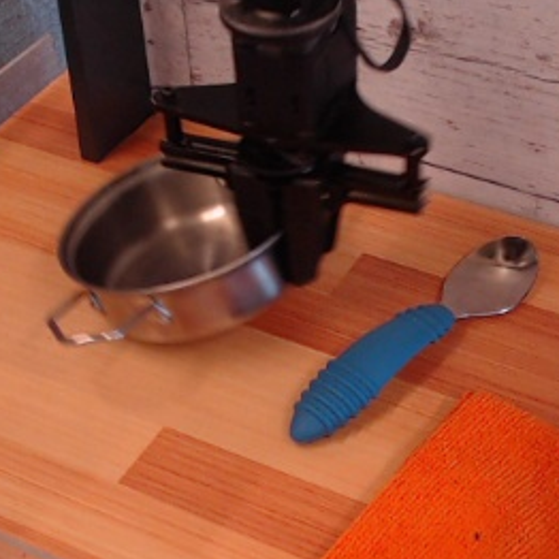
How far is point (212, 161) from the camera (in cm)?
47.5
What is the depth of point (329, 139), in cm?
44.5
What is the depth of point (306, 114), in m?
0.437
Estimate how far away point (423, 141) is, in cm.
44.4
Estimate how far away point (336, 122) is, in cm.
45.2
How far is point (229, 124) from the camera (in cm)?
45.3
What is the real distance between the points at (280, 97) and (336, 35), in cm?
2.9
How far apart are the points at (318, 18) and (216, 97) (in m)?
0.064
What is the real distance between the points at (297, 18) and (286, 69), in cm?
2.0
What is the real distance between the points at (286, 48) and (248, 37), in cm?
1.4
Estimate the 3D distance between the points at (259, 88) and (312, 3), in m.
0.038
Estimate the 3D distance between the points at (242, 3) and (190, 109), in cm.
5.5
